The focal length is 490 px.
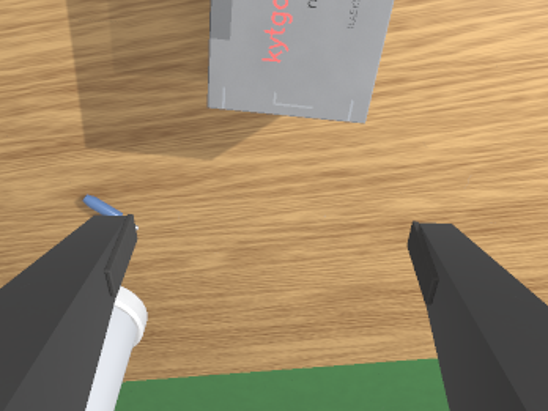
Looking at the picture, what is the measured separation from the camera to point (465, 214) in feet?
1.34

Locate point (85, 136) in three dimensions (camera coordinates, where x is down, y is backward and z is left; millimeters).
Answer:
(-54, -370, 146)

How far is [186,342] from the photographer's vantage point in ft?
1.71

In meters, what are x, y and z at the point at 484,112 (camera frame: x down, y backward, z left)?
(-0.068, -0.351, -0.153)

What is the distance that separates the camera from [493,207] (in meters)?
0.40

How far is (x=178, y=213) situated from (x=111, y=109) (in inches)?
4.17

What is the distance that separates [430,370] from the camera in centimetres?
212.9

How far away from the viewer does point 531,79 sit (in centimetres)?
33.4

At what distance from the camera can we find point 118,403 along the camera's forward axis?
234.6 cm

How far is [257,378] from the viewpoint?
2.19 meters

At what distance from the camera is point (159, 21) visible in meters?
0.31
